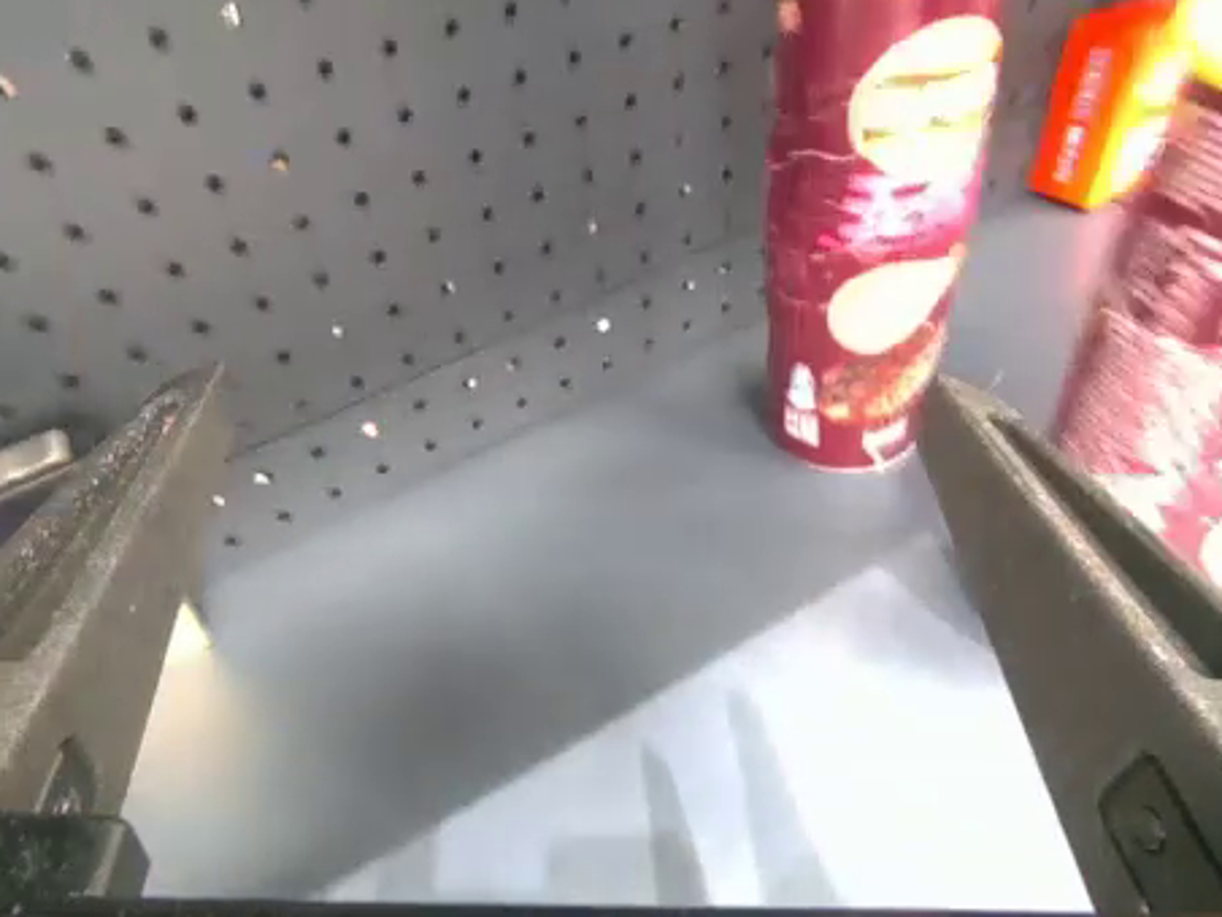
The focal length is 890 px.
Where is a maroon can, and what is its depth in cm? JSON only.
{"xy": [888, 20], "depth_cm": 26.9}
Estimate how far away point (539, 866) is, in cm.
27.8
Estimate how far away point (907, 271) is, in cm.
32.0
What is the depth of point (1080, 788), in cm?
8.3
